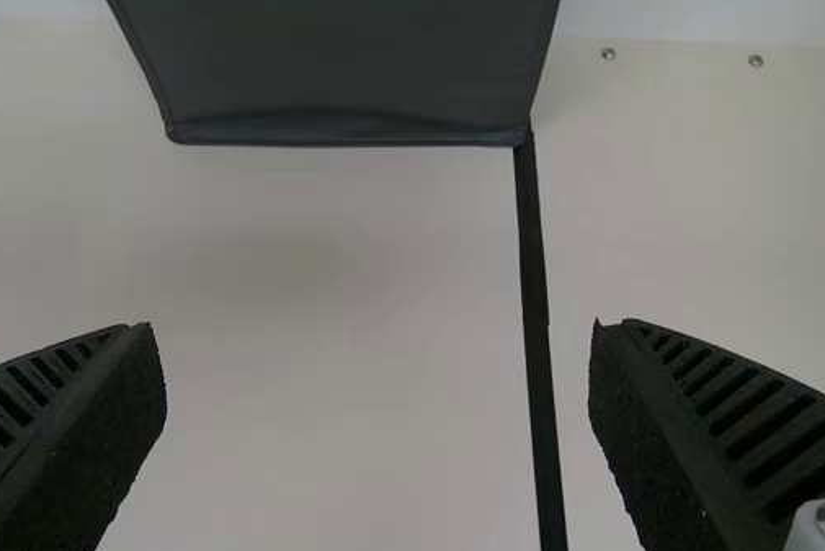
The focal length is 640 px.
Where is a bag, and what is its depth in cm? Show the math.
Pixel: (281, 25)
Opposite edges: (121, 26), (552, 26)
Apparent size = 552 − 121 = 431 px
Physical size ≈ 29.0 cm
Distance from the camera = focal length × physical size ÷ apparent size = 640 × 29.0 ÷ 431 = 43.1 cm
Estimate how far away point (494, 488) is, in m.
0.422
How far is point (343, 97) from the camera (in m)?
0.482
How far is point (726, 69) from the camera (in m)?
0.590
